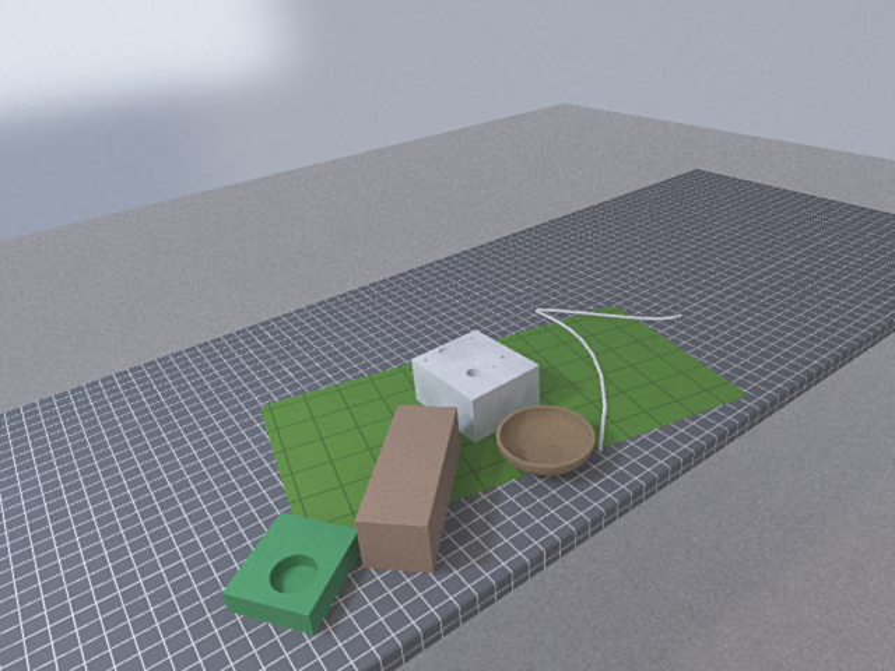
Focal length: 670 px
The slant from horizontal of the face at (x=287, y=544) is 0 degrees.
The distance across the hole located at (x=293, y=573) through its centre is 4.7 cm.
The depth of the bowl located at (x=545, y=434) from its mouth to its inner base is 3.1 cm.
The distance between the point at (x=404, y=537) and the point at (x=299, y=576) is 11.6 cm.
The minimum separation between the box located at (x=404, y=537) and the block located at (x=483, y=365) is 2.2 cm.
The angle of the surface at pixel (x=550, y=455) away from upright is 90 degrees.
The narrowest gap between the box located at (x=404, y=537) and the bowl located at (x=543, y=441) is 4.6 cm.
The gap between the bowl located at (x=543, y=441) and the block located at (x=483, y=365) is 1.8 cm.
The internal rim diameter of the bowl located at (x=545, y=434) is 10.7 cm.
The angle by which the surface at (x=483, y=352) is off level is 0 degrees.
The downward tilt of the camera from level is 30 degrees.
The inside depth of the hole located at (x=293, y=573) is 1.6 cm.
